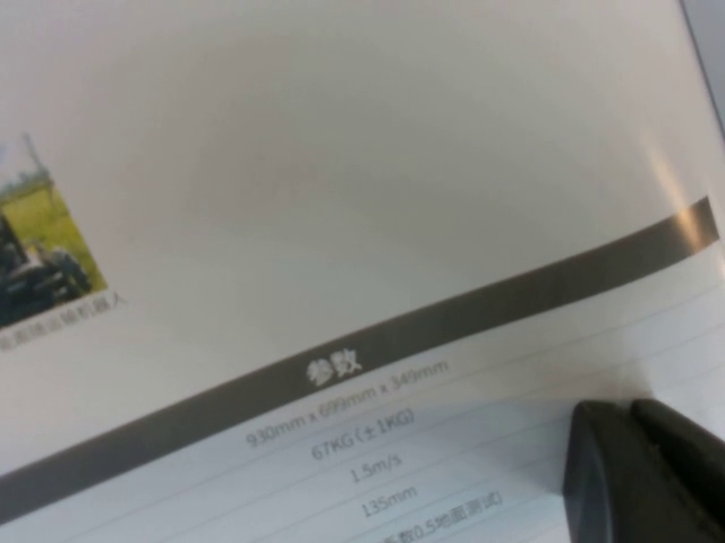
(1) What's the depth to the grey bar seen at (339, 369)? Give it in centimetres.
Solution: About 11.2 cm
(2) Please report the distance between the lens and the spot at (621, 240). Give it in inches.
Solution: About 4.7 in
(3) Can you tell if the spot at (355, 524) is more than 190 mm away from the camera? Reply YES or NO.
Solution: NO
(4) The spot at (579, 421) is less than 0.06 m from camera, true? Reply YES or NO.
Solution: NO
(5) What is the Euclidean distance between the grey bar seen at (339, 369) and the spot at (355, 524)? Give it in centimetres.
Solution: About 2.6 cm
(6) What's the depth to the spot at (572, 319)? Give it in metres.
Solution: About 0.119 m
